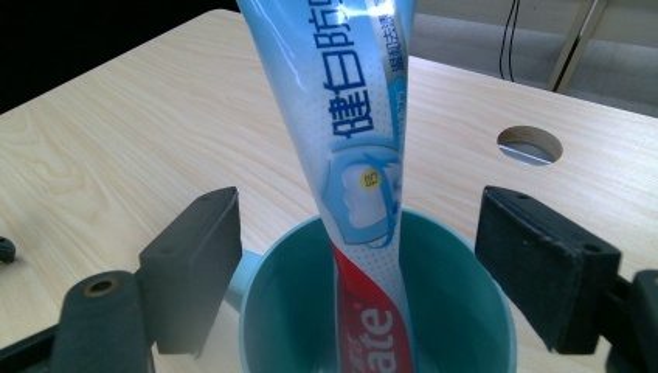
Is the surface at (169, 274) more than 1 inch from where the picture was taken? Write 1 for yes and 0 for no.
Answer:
1
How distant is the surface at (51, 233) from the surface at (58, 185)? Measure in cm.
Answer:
They're about 6.6 centimetres apart.
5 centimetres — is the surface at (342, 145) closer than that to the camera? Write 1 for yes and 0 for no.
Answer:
0
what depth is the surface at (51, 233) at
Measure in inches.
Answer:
11.4 inches from the camera.
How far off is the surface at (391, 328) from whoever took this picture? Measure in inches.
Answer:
Somewhere near 4.0 inches.
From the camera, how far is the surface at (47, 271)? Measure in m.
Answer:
Roughly 0.264 metres.
